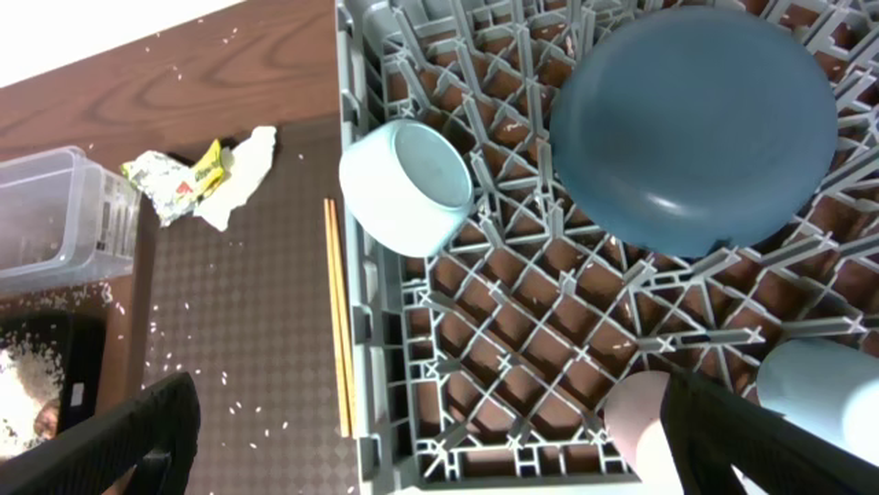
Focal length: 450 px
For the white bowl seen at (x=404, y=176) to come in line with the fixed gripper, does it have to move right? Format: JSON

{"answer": true}

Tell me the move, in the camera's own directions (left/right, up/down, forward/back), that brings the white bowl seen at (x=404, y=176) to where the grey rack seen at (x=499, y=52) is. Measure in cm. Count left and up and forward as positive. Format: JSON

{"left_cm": -8.7, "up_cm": 14.3, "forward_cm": 11.8}

